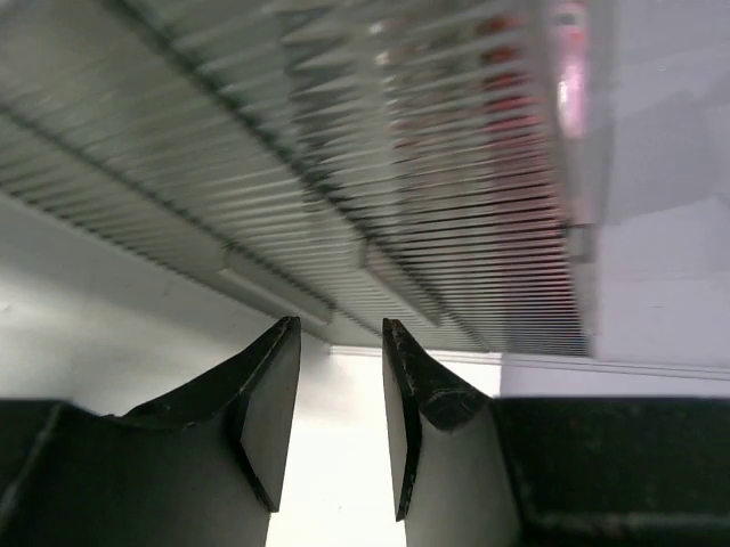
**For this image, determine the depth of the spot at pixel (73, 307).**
The depth is 0.161 m.

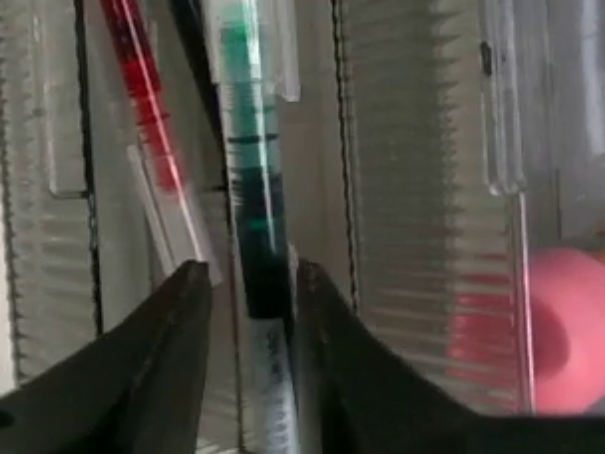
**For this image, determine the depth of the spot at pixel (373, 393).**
The depth is 0.088 m.

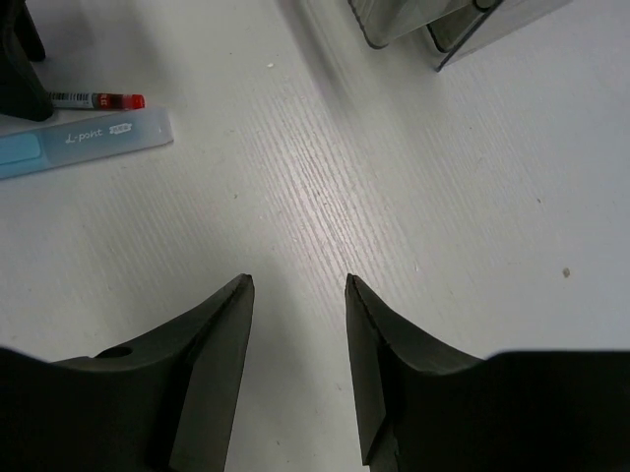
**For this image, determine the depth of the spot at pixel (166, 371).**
The depth is 0.065 m.

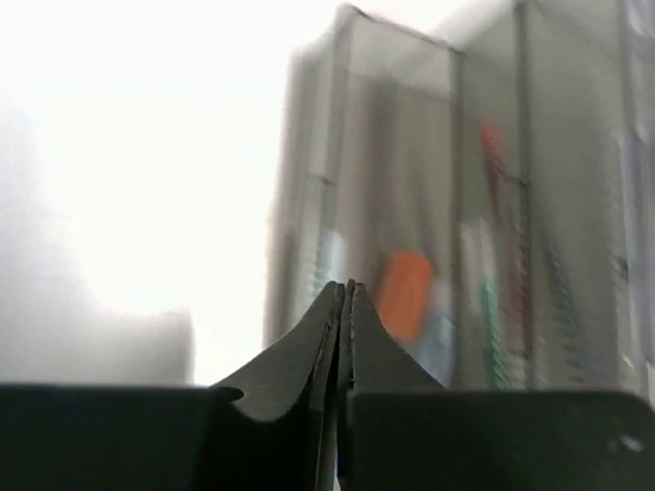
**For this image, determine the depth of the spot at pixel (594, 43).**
The depth is 0.183 m.

